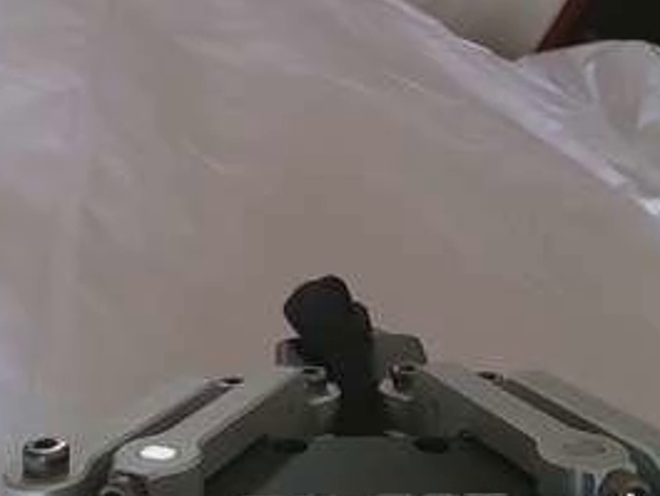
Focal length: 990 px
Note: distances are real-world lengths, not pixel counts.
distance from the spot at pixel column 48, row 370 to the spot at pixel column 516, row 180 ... 601 mm
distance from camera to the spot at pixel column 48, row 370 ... 364 mm
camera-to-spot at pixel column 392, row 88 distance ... 936 mm
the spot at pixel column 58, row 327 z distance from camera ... 388 mm
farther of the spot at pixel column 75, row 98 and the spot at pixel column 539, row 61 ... The spot at pixel column 539, row 61
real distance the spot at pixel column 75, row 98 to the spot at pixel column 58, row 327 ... 216 mm
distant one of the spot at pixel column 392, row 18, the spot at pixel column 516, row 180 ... The spot at pixel column 392, row 18
